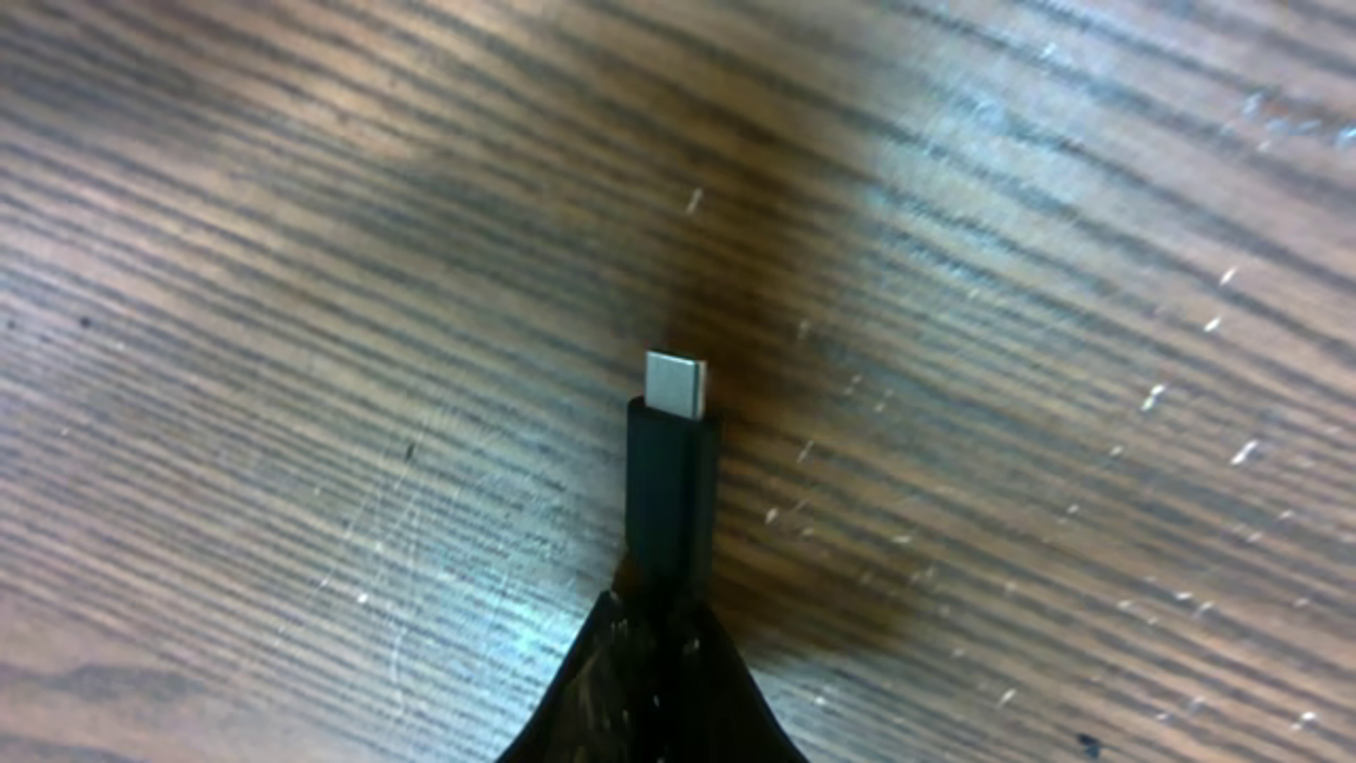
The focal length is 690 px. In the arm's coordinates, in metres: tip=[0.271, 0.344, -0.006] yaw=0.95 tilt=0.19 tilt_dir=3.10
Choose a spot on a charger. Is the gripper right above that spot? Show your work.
Charger: at (668, 499)
Going straight down, the gripper lands at: (672, 617)
Error right in the image: about 0.000 m
Error up in the image: about 0.021 m
Image right, in the arm's axes = (cos(yaw), sin(yaw)) = (cos(0.95), sin(0.95)) = (0.582, 0.813)
Image up, in the arm's axes = (-sin(yaw), cos(yaw)) = (-0.813, 0.582)
Move = error right * image right + error up * image up = 0.000 * (0.582, 0.813) + 0.021 * (-0.813, 0.582) = (-0.017, 0.012) m
Goal = tip + move = (0.271, 0.344) + (-0.017, 0.012) = (0.254, 0.356) m
Distance to move = sqrt((-0.017)^2 + 0.012^2) = 0.021 m
Lined up (within 0.02 m)? 0.021 >= 0.02, so no
